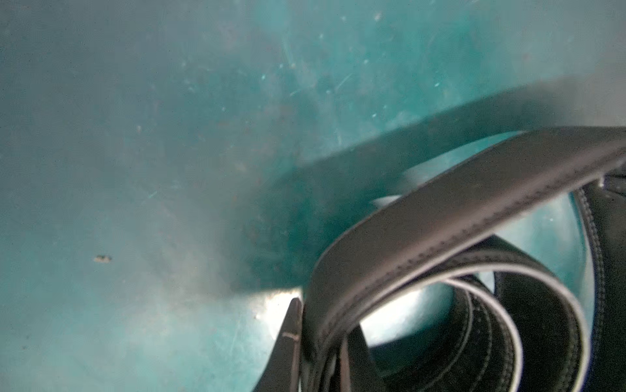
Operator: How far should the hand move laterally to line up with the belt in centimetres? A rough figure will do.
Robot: Something like 9 cm right.
